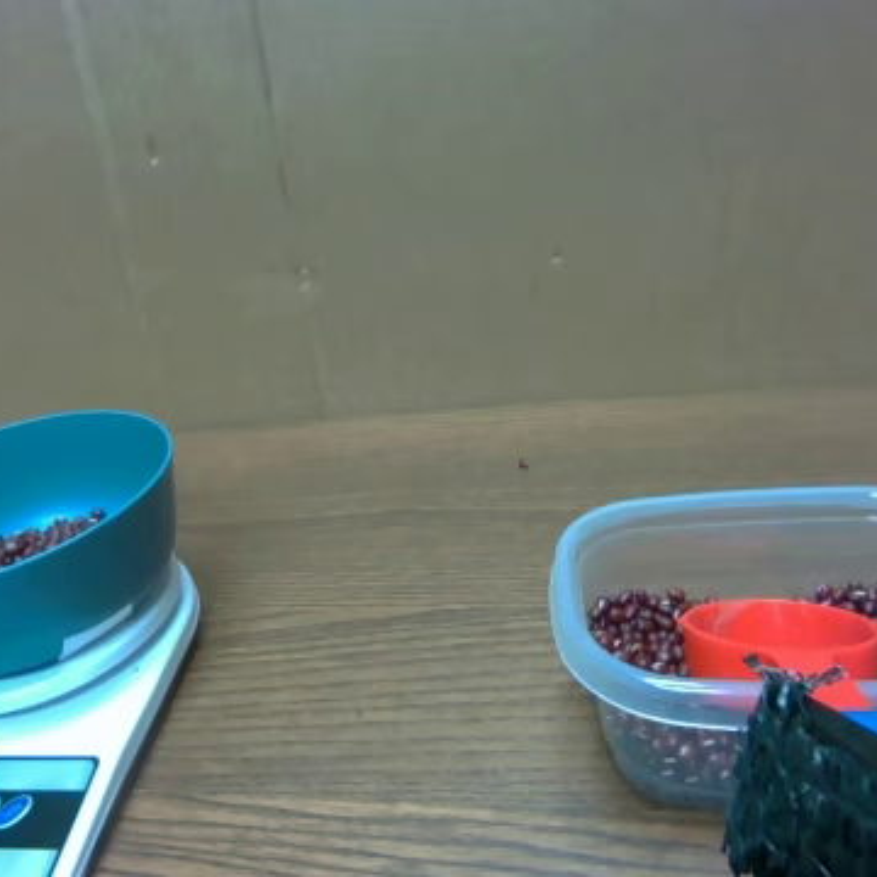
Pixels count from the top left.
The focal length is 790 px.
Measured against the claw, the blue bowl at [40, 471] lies left.
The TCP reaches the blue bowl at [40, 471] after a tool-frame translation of 18.9 centimeters left, 13.5 centimeters down and 32.8 centimeters forward.
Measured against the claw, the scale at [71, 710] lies left.
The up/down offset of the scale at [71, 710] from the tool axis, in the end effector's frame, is 18.1 centimeters down.
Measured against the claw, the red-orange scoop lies right.
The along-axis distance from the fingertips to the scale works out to 19.0 centimeters.
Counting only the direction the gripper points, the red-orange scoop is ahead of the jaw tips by 15.1 centimeters.
